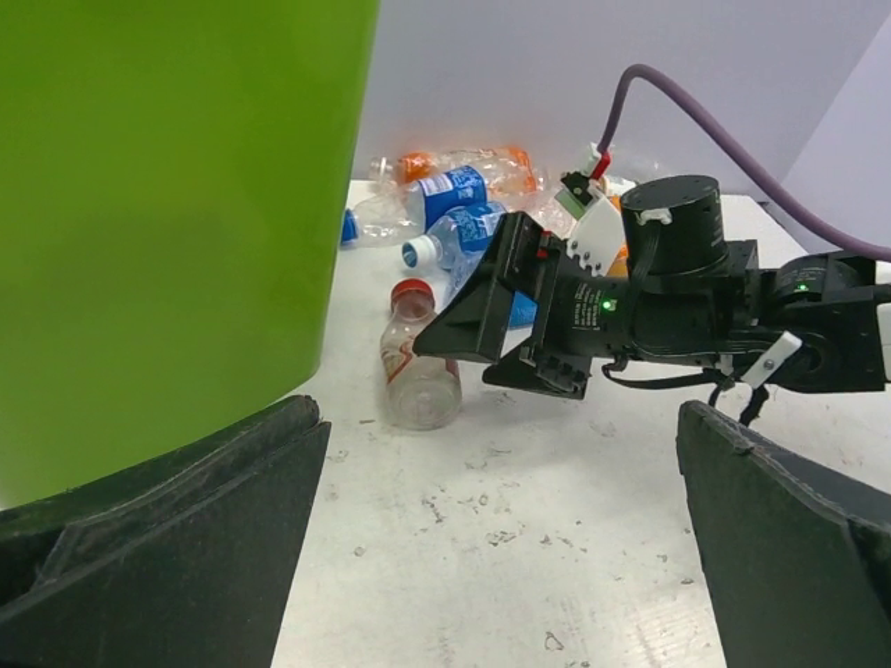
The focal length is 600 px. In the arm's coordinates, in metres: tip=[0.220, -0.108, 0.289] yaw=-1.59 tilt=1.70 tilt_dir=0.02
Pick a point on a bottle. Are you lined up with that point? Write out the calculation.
Bottle: at (423, 390)
Where the gripper would land, going straight down: below the image
Offset right in the image ≈ -0.005 m
Offset up in the image ≈ 0.219 m
Image right, in the arm's axes = (cos(yaw), sin(yaw)) = (cos(-1.59), sin(-1.59)) = (-0.019, -1.000)
Image up, in the arm's axes = (-sin(yaw), cos(yaw)) = (1.000, -0.019)
Move = offset right · image right + offset up · image up = -0.005 · (-0.019, -1.000) + 0.219 · (1.000, -0.019) = (0.219, 0.001) m
Goal = tip + move = (0.220, -0.108) + (0.219, 0.001) = (0.439, -0.107) m
Distance to move = √(0.219² + 0.001²) = 0.219 m
Lined up (within 0.02 m)? 0.219 ≥ 0.02, so no
